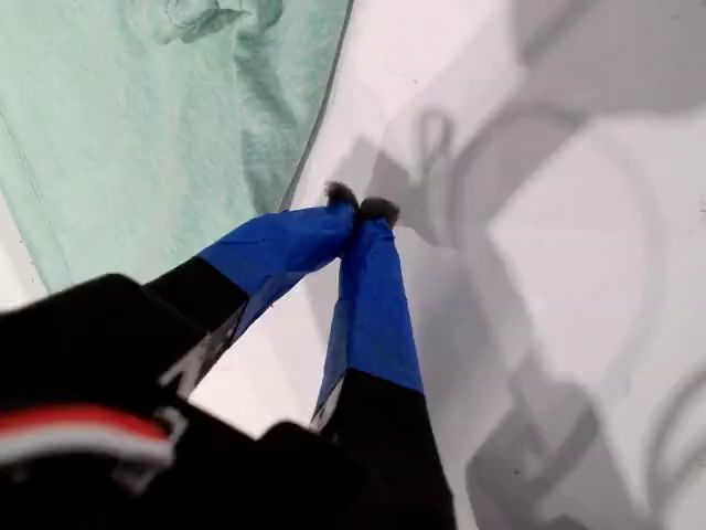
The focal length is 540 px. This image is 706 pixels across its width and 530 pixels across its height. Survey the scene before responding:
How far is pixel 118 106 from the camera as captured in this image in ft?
0.86

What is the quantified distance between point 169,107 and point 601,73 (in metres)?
0.17

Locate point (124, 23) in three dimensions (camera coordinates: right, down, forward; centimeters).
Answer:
(-9.7, -10.4, 23.6)

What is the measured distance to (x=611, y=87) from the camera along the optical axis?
136mm

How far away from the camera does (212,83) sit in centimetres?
20.9

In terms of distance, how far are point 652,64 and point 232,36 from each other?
13.3 centimetres

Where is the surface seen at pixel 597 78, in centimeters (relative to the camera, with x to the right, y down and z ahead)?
(6.2, -4.7, 13.7)

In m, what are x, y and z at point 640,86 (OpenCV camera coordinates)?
(0.071, -0.043, 0.133)

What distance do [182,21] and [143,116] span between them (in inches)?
2.53

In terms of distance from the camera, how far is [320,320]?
22.4 cm

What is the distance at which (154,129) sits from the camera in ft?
0.82

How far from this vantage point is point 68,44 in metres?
0.27

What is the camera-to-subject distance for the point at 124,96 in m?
0.26

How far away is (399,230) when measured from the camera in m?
0.18

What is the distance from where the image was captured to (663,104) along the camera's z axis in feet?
0.43
